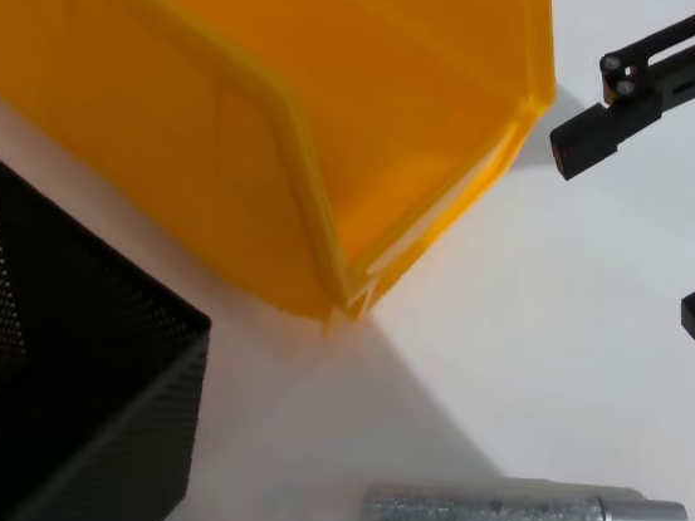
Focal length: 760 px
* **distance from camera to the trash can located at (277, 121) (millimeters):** 195
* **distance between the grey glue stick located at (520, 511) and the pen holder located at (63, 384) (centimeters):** 15.4
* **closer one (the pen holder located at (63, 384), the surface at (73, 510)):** surface at (73, 510)
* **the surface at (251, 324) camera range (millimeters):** 288
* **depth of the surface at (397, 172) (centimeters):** 33.7
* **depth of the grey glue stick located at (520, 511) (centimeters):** 25.3
